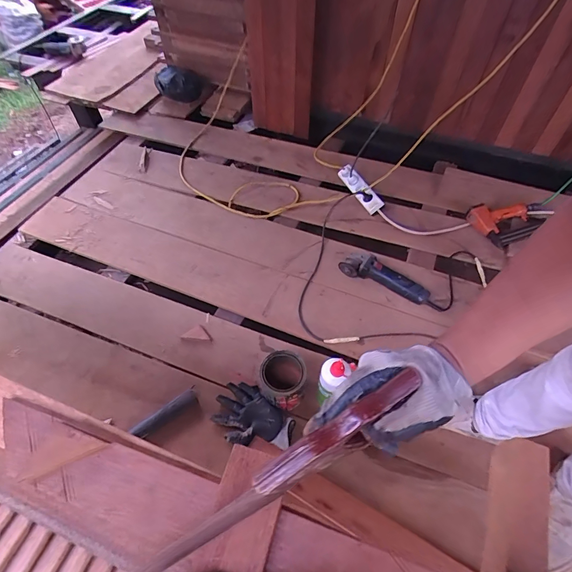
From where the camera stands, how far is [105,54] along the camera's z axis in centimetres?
140.6

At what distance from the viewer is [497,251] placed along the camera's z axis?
1.203 m

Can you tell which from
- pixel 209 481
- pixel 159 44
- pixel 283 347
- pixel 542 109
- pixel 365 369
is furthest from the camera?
pixel 159 44

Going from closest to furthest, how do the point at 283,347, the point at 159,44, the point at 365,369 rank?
the point at 365,369, the point at 283,347, the point at 159,44

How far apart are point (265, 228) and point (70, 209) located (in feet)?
2.197

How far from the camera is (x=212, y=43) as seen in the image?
4.071 ft

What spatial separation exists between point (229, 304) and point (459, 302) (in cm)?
69.9

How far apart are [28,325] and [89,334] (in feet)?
0.571

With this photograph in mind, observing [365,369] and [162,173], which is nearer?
[365,369]

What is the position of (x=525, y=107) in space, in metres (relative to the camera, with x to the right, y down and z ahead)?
(0.806, -0.599, 1.215)

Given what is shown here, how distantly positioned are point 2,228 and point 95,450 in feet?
4.158

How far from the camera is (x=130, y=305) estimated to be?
1.068m

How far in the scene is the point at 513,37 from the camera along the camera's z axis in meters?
1.067

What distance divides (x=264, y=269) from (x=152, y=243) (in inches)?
15.17

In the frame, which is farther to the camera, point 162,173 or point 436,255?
point 162,173

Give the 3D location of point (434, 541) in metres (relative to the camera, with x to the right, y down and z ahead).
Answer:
(0.320, 0.548, 0.778)

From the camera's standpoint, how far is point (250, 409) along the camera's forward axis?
35.63 inches

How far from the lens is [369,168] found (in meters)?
1.392

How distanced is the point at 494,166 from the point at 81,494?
1603 millimetres

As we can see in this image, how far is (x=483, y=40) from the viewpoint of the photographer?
3.597 ft

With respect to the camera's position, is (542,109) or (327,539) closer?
(327,539)

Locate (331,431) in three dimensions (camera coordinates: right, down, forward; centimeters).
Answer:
(3.7, 11.9, 29.6)

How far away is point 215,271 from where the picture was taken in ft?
3.883
